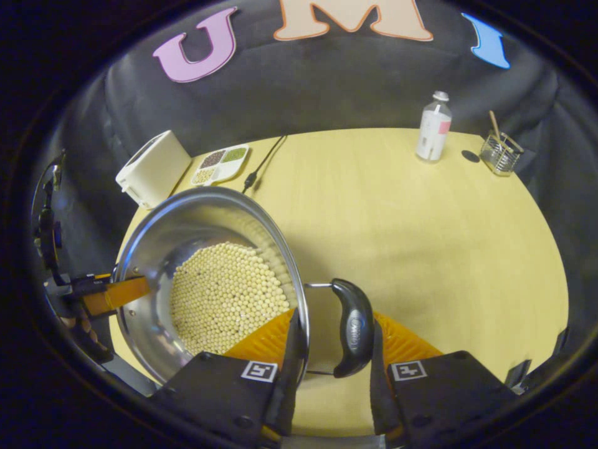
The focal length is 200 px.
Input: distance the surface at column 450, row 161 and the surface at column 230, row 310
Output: ~0.553 metres
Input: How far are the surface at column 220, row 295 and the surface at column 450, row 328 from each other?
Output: ~0.308 metres
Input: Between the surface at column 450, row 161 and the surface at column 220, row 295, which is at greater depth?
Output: the surface at column 450, row 161
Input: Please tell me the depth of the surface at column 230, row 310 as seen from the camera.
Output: ~0.195 metres
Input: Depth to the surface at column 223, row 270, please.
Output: ~0.225 metres
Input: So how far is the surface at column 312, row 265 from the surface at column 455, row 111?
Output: ~0.624 metres
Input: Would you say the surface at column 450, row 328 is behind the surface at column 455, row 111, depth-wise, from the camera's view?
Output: no
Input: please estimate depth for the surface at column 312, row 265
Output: ~0.291 metres
